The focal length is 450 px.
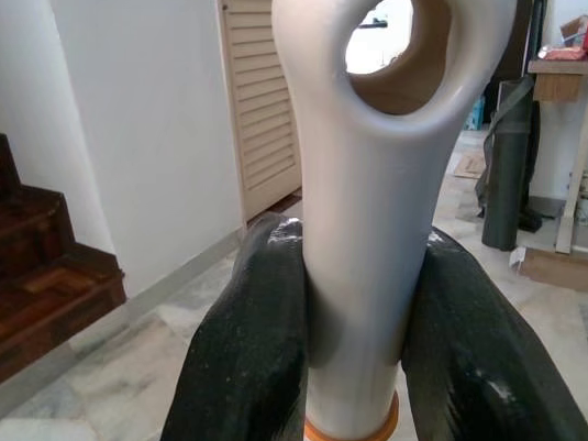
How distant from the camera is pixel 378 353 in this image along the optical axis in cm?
8.4

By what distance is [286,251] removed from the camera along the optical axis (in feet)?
0.25

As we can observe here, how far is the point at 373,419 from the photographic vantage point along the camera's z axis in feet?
0.35

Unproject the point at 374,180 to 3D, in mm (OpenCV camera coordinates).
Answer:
(11, -5, 61)

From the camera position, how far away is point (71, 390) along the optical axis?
1.12m

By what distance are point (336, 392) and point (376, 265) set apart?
0.04 metres

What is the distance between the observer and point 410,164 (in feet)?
0.20

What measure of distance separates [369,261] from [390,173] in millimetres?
14

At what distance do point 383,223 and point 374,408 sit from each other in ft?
0.18

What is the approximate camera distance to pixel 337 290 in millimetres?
72

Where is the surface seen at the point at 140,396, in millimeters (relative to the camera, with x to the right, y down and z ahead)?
(-365, 418, 1091)

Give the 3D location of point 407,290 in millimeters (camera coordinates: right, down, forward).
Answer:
(19, 12, 74)

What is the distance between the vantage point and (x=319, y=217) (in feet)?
0.22

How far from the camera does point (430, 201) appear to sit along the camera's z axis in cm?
7.4

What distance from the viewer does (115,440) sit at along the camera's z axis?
995mm

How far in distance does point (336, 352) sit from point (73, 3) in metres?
1.19
